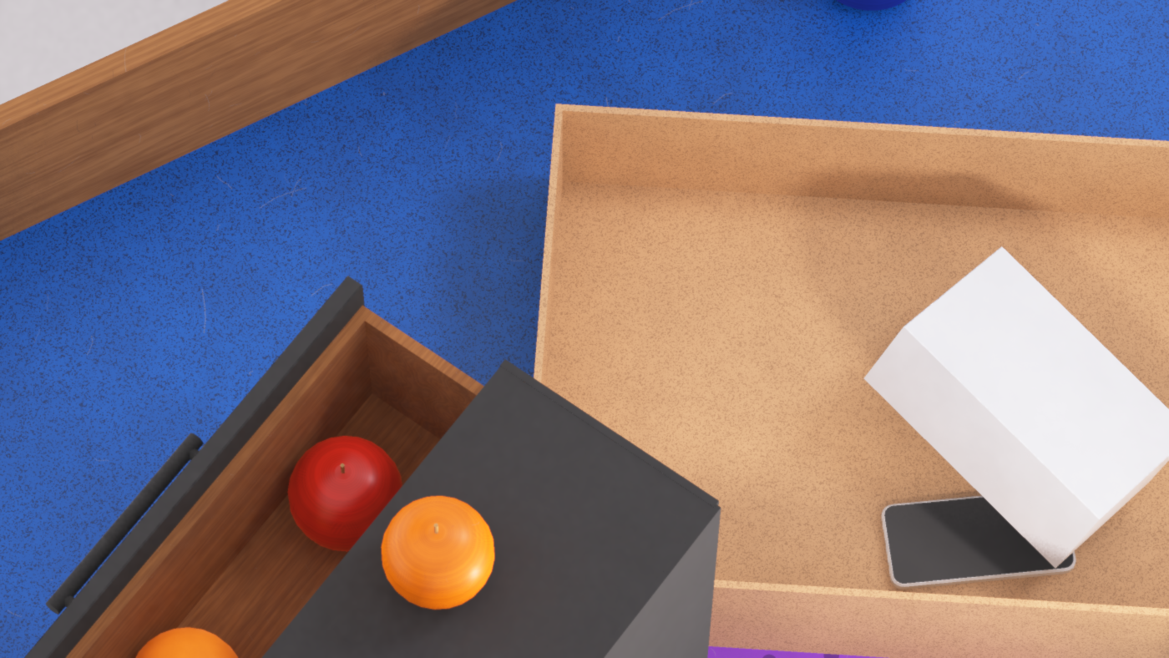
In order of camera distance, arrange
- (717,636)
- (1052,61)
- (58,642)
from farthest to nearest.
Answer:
(1052,61) → (717,636) → (58,642)

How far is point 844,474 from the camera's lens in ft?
10.290

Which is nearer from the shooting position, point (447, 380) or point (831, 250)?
point (447, 380)

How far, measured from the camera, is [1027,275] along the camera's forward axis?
122.23 inches

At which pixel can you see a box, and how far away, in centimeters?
(1025, 405), 303.1 centimeters

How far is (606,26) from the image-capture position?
10.884ft

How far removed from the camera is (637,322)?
3.194m

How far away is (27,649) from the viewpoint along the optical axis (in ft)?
10.077

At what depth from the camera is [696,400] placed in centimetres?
316.4

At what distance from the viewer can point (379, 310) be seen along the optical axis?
3.201m

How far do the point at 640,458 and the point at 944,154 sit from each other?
0.747m

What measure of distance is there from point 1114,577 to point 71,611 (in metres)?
0.967

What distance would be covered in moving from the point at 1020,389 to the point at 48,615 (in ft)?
2.505

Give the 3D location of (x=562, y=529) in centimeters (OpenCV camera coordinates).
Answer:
(-1.4, 12.4, 247.6)

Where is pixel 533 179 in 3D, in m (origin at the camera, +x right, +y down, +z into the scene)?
(-0.042, -0.121, 3.254)

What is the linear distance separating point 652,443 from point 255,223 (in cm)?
37.4

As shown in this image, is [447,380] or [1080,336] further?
[1080,336]

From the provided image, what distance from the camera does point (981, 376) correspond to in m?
3.031
